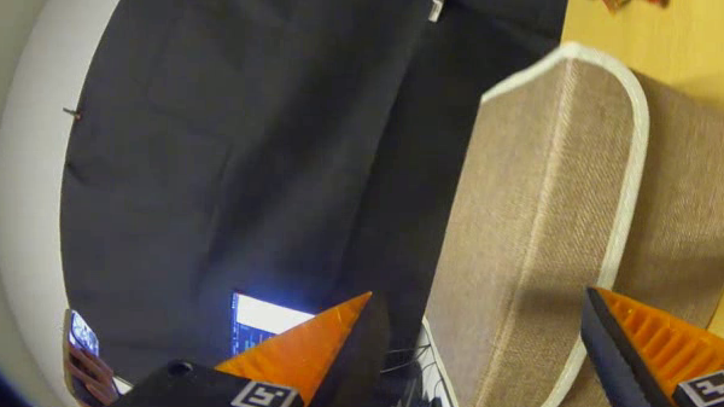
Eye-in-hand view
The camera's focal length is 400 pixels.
**Tell me the distance between the camera and the lit screen at x=260, y=319. Measure in centimeters.**
about 105.4 centimeters

**What's the camera depth reading for the spot at pixel x=151, y=96 (centimeters)?**
about 111.1 centimeters

**Estimate the real-world distance between the storage box at x=537, y=234 and the lit screen at x=260, y=319. Measure in centimeters.**
about 101.0 centimeters

